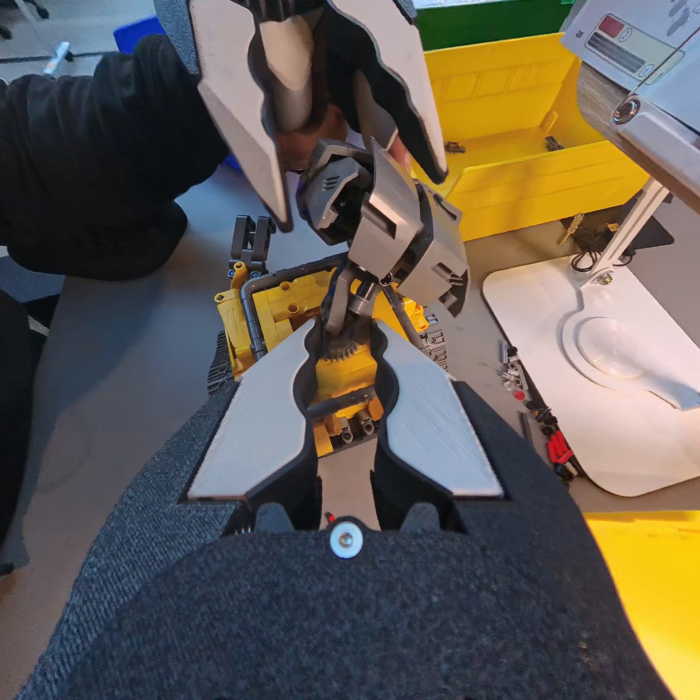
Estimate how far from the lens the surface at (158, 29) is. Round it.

0.39 metres.

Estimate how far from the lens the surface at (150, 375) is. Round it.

0.27 metres.

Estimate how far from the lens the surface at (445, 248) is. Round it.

0.12 metres.

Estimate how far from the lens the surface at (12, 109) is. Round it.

0.23 metres.

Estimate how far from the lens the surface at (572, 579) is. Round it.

0.05 metres.

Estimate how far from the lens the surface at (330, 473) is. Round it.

0.23 metres.

